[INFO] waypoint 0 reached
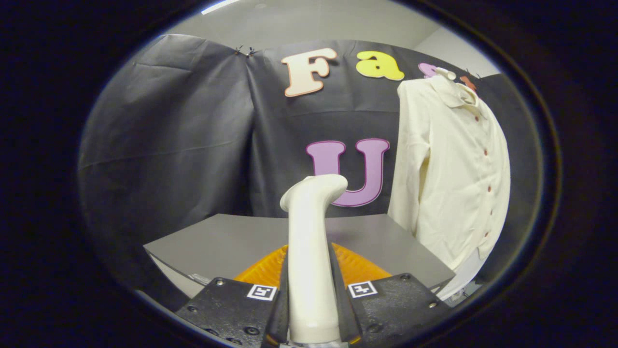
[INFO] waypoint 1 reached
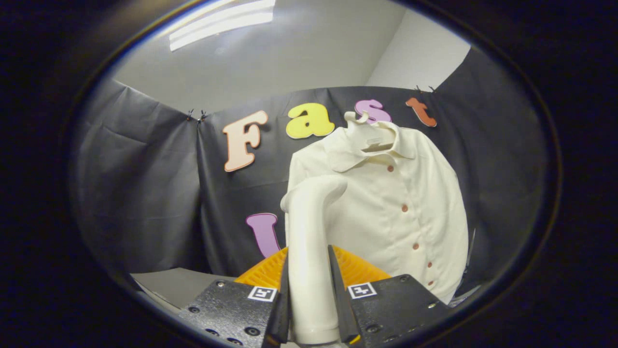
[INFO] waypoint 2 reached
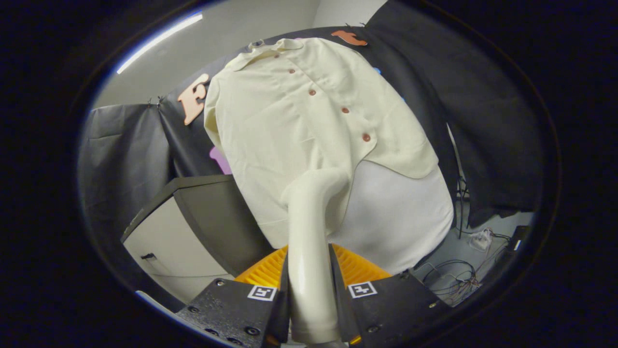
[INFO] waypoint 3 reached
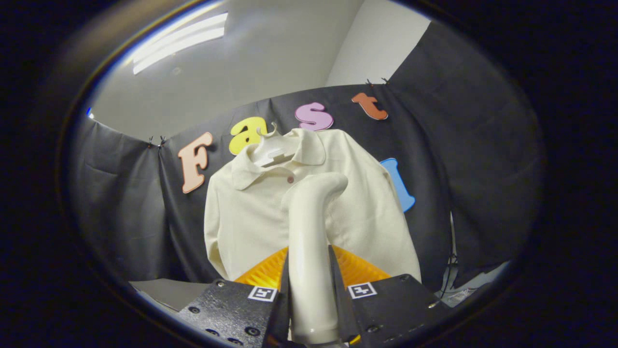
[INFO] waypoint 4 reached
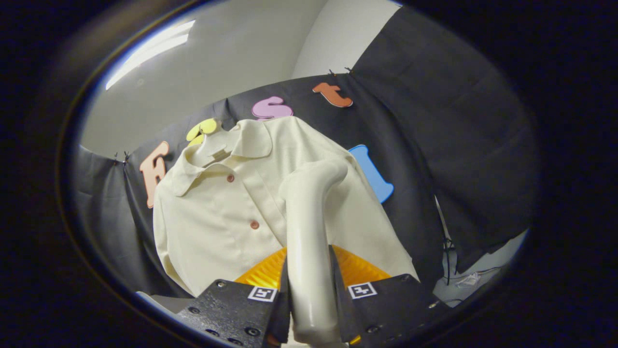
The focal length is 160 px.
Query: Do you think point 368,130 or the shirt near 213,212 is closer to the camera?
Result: the shirt near 213,212
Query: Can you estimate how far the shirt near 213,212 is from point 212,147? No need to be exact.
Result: approx. 16 centimetres
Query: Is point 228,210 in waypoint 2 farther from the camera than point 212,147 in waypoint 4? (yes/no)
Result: no
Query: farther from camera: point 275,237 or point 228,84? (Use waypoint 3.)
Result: point 228,84
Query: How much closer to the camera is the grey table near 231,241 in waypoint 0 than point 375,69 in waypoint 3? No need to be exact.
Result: 86 centimetres
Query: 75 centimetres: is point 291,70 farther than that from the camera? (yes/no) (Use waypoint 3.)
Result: yes
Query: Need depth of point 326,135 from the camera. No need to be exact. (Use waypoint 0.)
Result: approx. 58 centimetres
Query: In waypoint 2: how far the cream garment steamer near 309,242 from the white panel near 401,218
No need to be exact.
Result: approx. 22 centimetres
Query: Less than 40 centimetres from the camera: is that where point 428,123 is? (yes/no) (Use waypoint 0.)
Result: yes
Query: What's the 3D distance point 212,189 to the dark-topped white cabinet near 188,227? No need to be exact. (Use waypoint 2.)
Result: approx. 8 centimetres
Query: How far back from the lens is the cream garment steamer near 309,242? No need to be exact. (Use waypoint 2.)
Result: approx. 11 centimetres
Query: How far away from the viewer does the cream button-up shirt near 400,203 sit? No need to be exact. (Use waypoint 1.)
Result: approx. 28 centimetres
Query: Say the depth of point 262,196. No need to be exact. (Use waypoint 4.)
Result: approx. 24 centimetres
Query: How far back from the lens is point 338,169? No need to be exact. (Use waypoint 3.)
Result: approx. 35 centimetres
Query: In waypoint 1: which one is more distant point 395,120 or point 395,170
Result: point 395,120
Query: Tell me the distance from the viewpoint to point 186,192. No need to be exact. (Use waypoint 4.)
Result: approx. 22 centimetres
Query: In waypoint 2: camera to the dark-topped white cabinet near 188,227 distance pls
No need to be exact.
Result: approx. 15 centimetres
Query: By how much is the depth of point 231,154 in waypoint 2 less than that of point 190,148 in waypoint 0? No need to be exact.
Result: 10 centimetres
